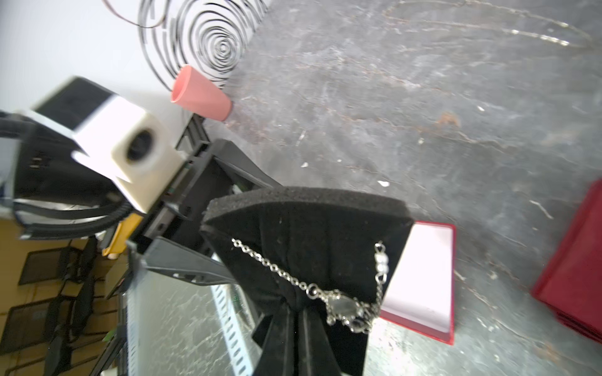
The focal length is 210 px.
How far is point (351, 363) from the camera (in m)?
0.082
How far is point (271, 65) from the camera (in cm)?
42.5
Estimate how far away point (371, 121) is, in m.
0.259
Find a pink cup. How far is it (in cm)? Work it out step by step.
Location: (195, 93)
Edges: (194, 112), (210, 81)
Size in pixels = √((210 - 194)² + (112 - 81)²) = 35 px
Real size ≈ 7.0 cm
Distance from the camera = focal length · real size / size in pixels = 210 · 7.0 / 35 = 42.0 cm
